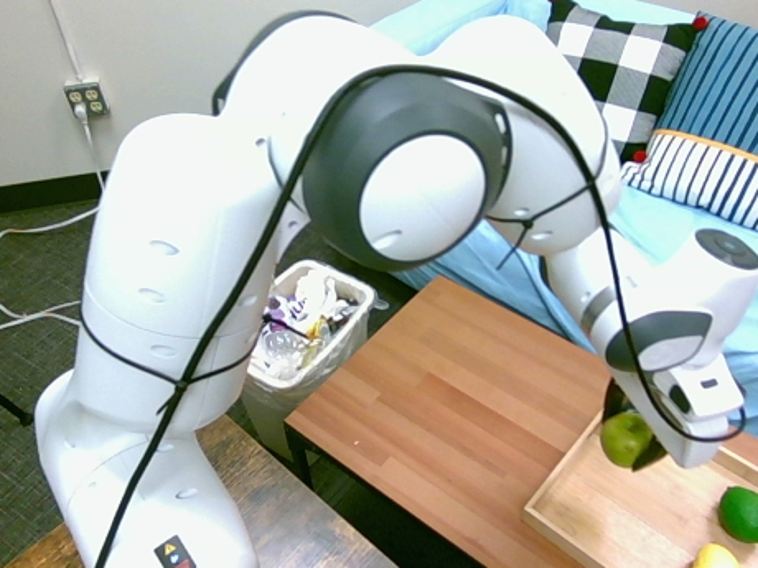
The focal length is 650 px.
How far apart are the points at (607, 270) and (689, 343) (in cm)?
10.5
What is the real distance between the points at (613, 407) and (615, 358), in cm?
25.6
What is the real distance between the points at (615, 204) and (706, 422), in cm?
34.7
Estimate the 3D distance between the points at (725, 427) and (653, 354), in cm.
15.7
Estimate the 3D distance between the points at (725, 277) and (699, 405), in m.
0.149
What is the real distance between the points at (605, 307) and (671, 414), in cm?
19.8
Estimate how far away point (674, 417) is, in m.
0.744
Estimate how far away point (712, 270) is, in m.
0.621
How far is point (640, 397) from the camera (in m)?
0.798
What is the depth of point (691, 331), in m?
0.623
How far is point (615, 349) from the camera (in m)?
0.635
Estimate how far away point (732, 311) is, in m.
0.648
